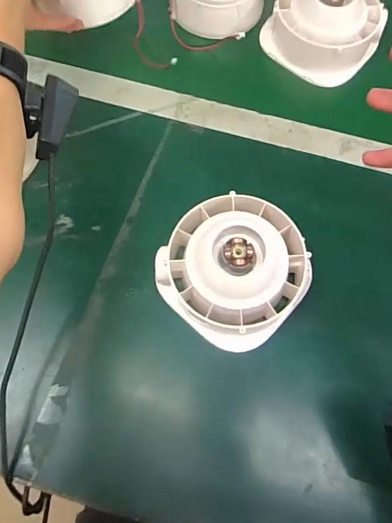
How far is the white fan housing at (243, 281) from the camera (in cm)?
40.6
